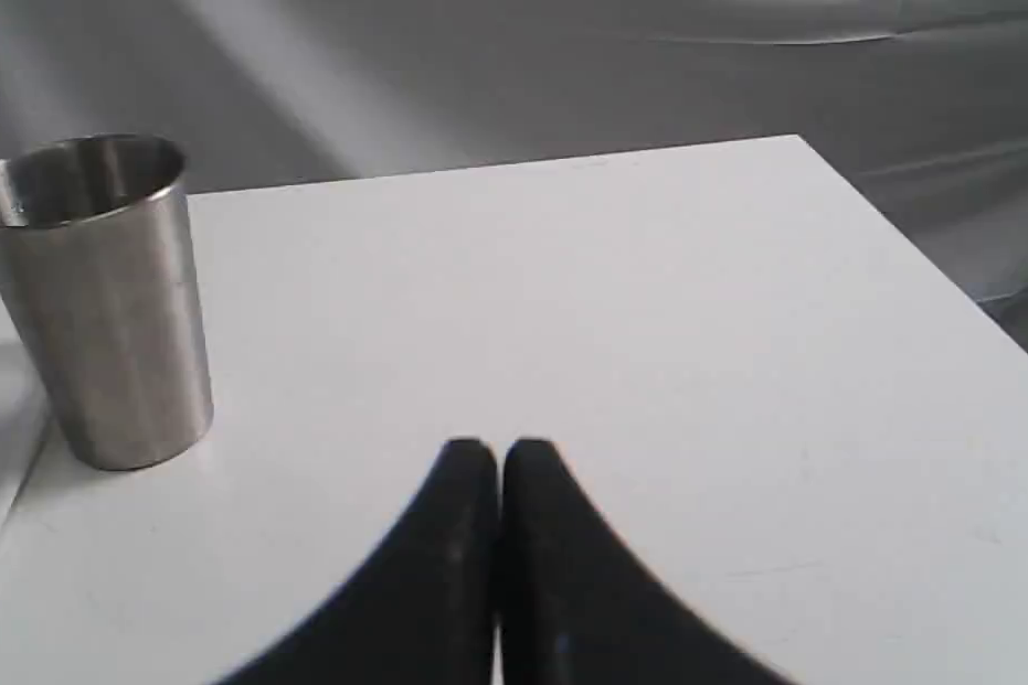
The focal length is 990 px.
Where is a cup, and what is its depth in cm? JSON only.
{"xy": [96, 303], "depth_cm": 37.5}
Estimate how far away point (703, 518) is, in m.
0.389
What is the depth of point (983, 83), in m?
1.267
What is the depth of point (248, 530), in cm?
38.7
